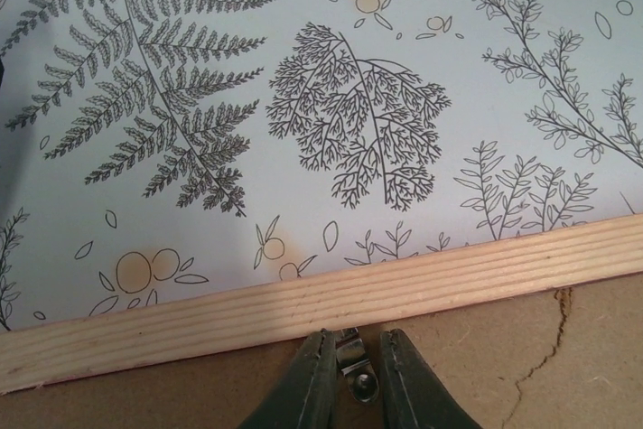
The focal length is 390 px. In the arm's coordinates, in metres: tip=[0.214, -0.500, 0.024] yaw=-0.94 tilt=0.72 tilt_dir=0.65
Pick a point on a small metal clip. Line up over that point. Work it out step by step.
Small metal clip: pixel (354, 365)
Going straight down, the gripper lands at: (357, 351)
Error right in the picture ≈ -0.001 m
Error up in the picture ≈ -0.003 m
Picture right, in the arm's axes = (cos(yaw), sin(yaw)) = (cos(-0.94), sin(-0.94)) = (0.590, -0.808)
Picture up, in the arm's axes = (-sin(yaw), cos(yaw)) = (0.808, 0.590)
Move = error right × picture right + error up × picture up = -0.001 × (0.590, -0.808) + (-0.003) × (0.808, 0.590) = (-0.003, -0.001) m
Target = tip + move = (0.214, -0.500) + (-0.003, -0.001) = (0.211, -0.501) m
Length of the move = √((-0.003)² + (-0.001)²) = 0.003 m
Lined up before moving (within 0.02 m)? 0.003 < 0.02, so yes
